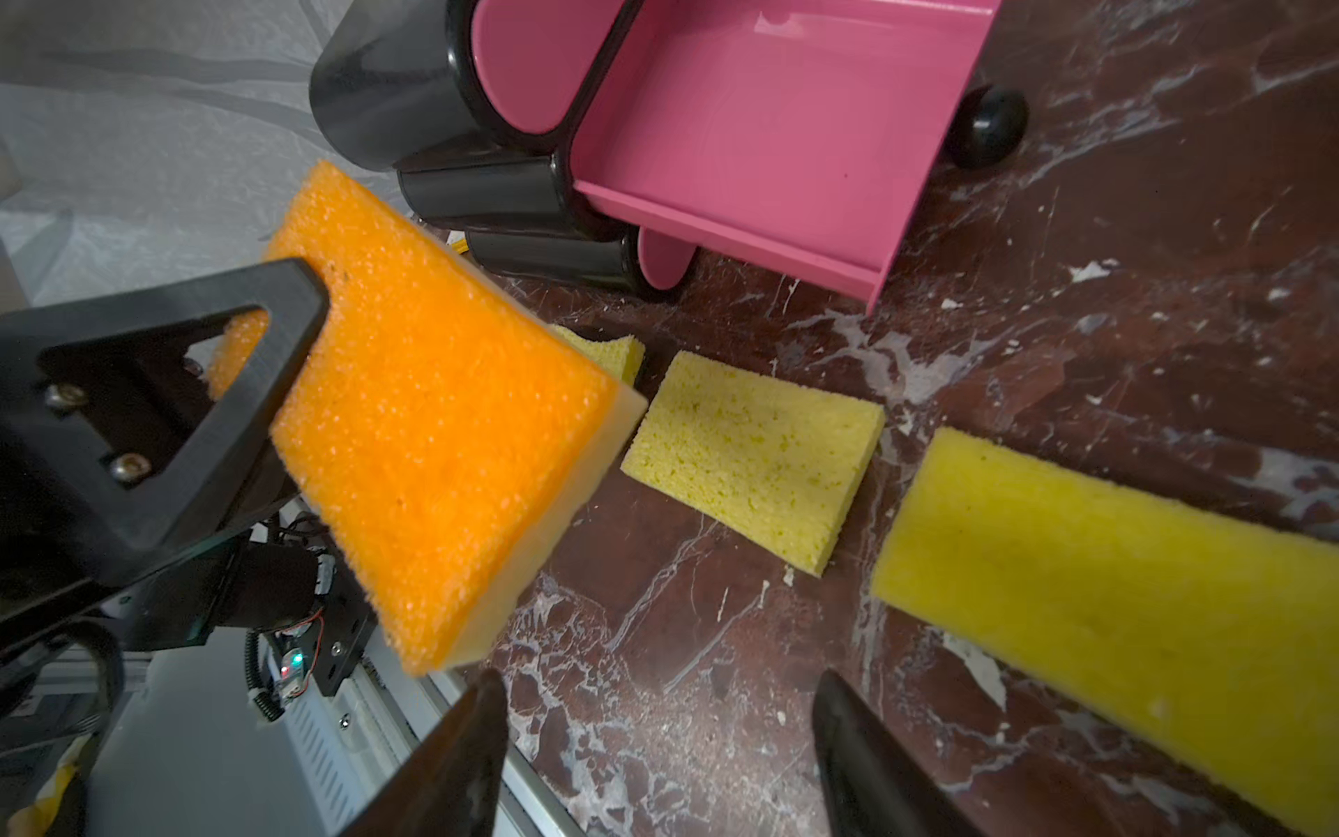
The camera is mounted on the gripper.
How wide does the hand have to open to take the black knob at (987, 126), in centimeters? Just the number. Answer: 2.8
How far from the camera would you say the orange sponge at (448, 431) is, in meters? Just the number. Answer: 0.103
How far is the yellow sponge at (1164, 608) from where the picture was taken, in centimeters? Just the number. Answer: 14.1
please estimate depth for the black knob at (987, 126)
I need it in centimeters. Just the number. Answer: 19.5
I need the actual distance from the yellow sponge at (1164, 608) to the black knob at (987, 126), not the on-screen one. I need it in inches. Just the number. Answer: 6.9
